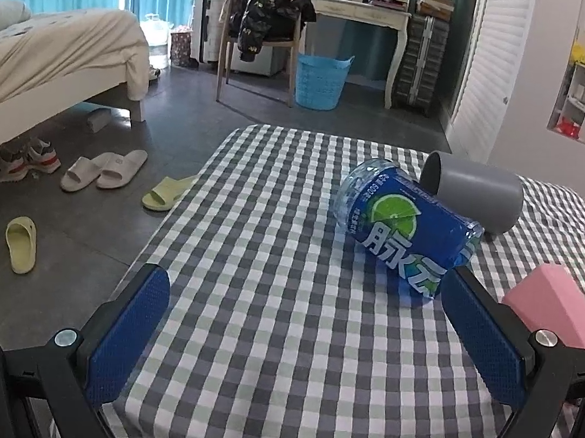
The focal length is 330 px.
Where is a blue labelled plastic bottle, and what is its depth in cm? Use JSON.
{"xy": [419, 238], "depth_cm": 21.5}
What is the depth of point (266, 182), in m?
0.34
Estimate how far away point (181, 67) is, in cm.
257.4
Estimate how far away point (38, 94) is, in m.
0.91
